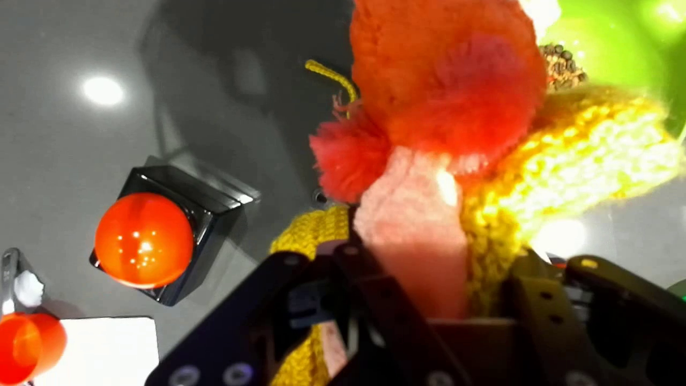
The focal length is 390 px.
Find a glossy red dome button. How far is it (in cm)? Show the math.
Pixel: (143, 234)
Endpoints: (103, 217), (187, 265)
Size in pixels = sqrt((187 - 103)^2 + (265 - 217)^2) = 97 px
Physical size: about 8.2 cm
Distance from the camera = focal length * physical size / size in pixels = 390 * 8.2 / 97 = 33.0 cm
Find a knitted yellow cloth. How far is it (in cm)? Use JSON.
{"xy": [598, 154], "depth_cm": 11.8}
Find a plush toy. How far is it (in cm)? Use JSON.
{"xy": [470, 157], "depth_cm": 12.5}
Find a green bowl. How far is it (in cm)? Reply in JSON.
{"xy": [623, 35], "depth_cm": 34.9}
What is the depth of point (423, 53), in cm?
13.2
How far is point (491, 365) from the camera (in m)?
0.083
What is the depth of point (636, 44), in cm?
34.7
